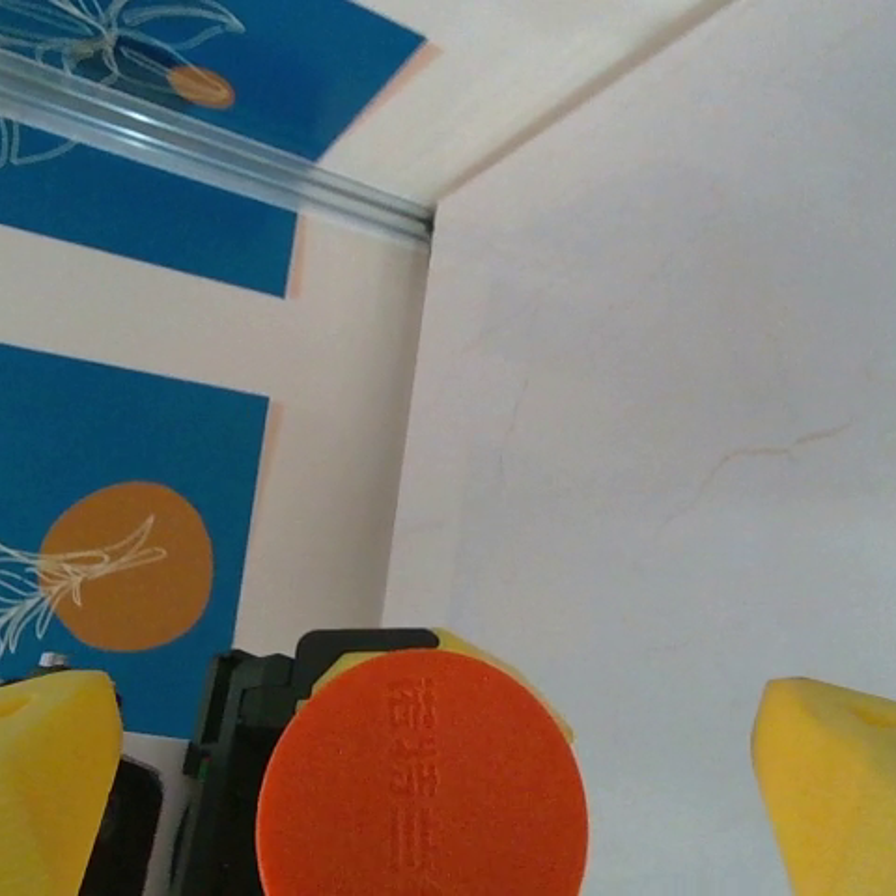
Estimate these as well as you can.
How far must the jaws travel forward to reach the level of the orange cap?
7mm
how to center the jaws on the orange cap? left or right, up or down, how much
2mm left, 22mm down
